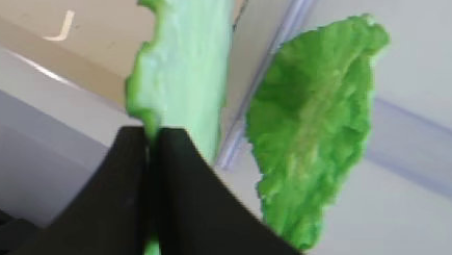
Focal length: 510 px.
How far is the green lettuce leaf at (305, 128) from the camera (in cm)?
23.8
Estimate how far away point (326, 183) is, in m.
0.195
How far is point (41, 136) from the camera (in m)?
0.582
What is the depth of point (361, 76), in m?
0.204
